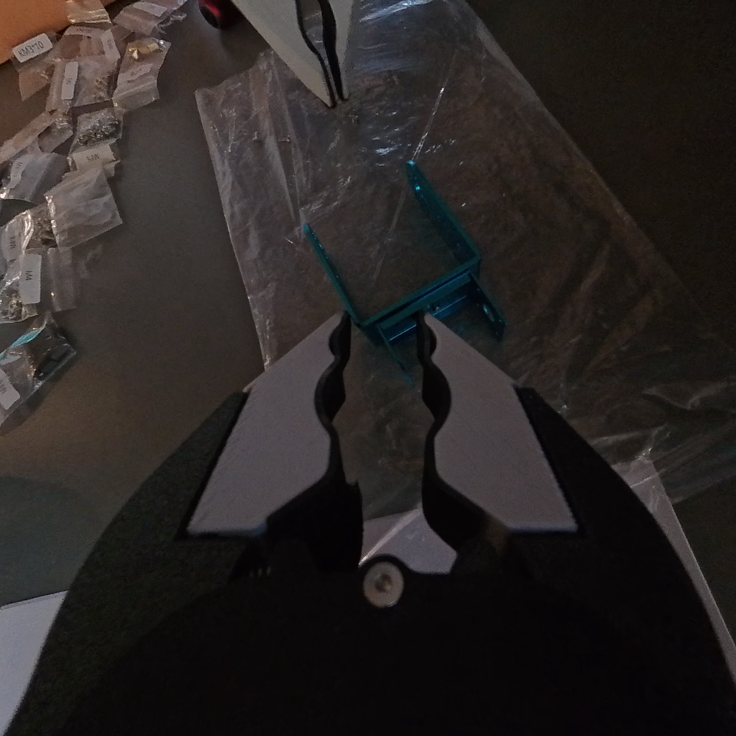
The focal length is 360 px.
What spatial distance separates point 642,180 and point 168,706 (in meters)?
0.22

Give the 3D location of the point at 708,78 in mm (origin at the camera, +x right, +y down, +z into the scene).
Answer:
(158, -134, 150)

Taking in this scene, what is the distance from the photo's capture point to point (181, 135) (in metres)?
0.23

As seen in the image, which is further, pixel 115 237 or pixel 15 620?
pixel 115 237

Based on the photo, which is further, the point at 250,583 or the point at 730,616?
the point at 730,616

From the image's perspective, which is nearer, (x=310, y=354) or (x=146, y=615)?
(x=146, y=615)

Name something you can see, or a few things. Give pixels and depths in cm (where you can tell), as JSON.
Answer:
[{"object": "dark table", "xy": [158, 245], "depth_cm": 21.5}, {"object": "clear plastic bag", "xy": [540, 209]}, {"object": "teal metal bracket", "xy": [455, 286], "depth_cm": 13.8}]

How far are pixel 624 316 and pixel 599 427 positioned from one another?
0.05 m

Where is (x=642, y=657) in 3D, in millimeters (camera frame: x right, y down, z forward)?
(34, 36, 45)

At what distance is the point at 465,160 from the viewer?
0.17 metres

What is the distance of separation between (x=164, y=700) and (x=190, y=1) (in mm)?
401

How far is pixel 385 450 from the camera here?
0.15 m

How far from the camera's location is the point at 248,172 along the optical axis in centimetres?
21.1

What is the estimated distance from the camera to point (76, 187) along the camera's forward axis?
0.780ft

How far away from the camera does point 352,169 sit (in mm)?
191

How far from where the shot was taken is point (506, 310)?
0.15 meters

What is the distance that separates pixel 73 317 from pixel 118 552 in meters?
0.21

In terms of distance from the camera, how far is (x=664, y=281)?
0.451 ft
